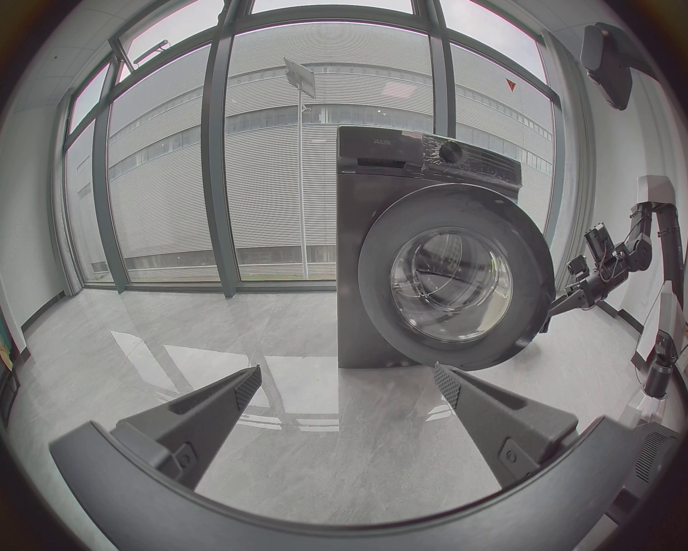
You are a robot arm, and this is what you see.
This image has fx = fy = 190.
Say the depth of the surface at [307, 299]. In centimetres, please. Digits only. 123.4
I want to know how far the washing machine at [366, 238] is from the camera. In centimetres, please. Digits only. 45.5
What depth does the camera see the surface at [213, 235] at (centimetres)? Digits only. 104.9
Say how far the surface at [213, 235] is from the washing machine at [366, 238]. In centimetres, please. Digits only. 109.4
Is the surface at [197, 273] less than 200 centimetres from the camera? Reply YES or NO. YES
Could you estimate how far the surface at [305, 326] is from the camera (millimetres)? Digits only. 976
